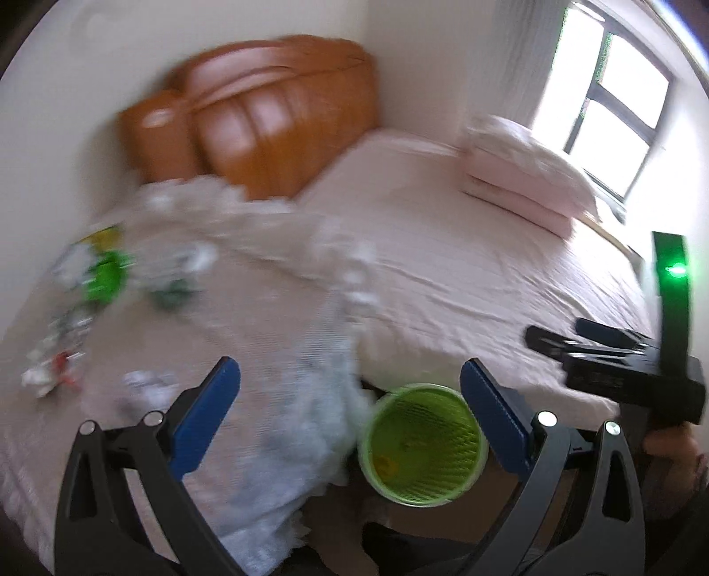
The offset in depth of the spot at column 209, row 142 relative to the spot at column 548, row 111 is -0.872 metres.
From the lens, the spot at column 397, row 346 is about 0.632 metres away.
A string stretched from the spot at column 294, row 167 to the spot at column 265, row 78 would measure 0.331 metres.
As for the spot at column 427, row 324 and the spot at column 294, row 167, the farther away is the spot at column 294, row 167.
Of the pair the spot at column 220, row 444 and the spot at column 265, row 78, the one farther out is the spot at column 265, row 78.
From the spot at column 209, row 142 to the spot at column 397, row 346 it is 0.662 metres.
